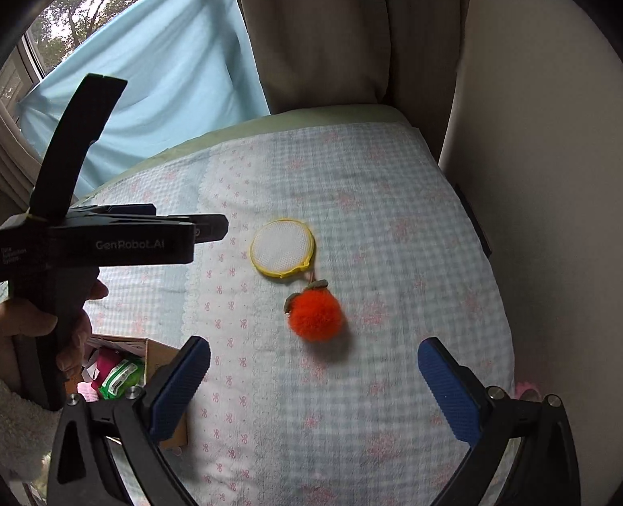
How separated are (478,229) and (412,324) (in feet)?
1.441

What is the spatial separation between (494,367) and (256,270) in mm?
410

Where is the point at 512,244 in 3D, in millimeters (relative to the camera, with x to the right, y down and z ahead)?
(459, -28, 424)

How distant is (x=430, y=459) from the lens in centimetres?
21.2

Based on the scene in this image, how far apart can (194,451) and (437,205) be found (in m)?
0.596

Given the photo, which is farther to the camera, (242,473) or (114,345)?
(114,345)

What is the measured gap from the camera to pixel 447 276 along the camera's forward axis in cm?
34.1

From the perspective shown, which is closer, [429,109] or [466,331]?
[466,331]

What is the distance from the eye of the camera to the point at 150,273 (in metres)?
0.443

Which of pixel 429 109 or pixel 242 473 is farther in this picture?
pixel 429 109

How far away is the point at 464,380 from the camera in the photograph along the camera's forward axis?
7.1cm

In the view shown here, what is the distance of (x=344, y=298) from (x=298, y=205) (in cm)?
19.7

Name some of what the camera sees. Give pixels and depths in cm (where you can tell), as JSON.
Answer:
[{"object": "cardboard box", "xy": [159, 356], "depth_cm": 28.5}, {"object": "pom-pom", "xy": [316, 317], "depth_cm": 29.0}, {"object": "green packet", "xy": [120, 376], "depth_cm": 28.8}, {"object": "beige wall", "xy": [553, 195]}]

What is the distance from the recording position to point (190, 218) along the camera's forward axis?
136 millimetres

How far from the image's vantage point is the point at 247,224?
455 mm

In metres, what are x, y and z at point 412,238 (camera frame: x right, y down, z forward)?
(0.166, -0.026, 0.383)

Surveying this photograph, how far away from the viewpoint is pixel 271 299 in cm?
37.6

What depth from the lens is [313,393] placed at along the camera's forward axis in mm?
296
